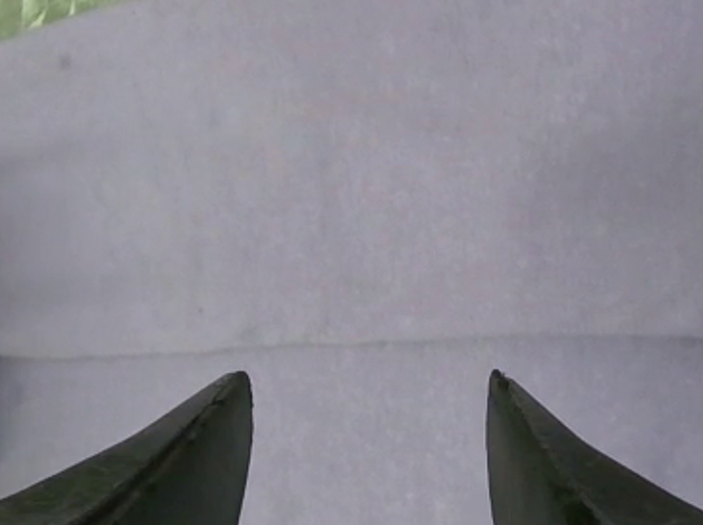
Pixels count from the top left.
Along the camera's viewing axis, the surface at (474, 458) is 236 mm out.
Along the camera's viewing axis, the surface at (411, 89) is 235 mm out.
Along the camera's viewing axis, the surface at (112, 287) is 299 mm out.
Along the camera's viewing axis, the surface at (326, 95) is 248 mm out.
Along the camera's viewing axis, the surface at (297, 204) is 257 mm out.
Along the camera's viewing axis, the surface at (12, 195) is 319 mm out.
